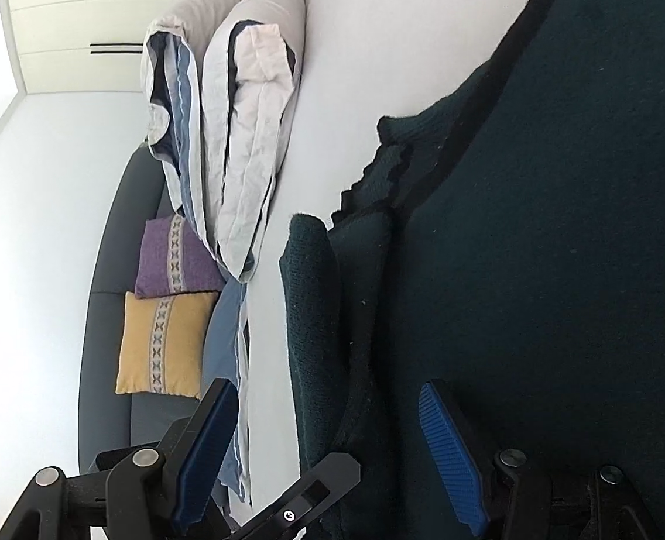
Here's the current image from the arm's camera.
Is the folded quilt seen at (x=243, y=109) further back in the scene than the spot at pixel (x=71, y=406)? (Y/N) N
